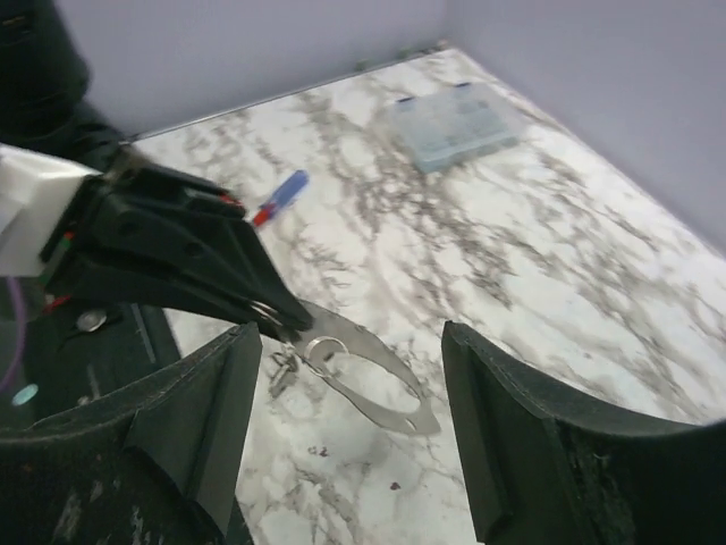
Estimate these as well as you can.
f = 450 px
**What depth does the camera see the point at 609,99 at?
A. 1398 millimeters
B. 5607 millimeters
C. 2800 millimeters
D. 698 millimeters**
D.

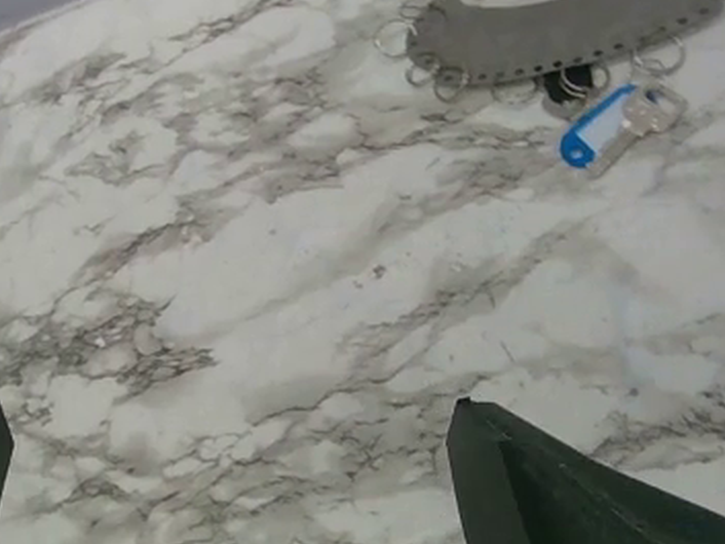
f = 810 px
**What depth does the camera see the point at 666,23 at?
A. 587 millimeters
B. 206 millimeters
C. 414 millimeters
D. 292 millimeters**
C.

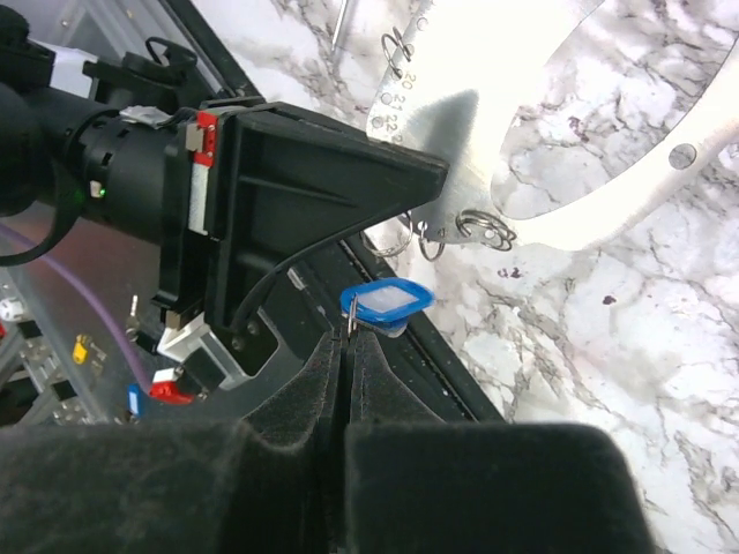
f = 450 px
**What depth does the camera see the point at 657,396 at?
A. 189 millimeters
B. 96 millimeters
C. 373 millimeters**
C.

